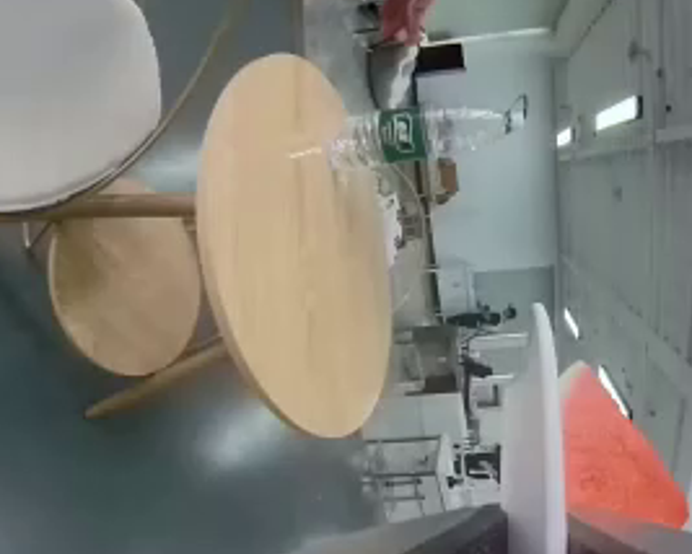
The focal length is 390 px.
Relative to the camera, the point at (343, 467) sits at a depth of 236 cm.
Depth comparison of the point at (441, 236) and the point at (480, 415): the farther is the point at (441, 236).
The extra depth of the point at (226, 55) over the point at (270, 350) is 144 cm.
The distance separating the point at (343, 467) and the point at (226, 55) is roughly 231 cm.
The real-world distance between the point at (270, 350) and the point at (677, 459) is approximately 350 cm.
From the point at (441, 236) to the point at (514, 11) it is 368 cm.
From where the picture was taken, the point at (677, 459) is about 218 cm away.
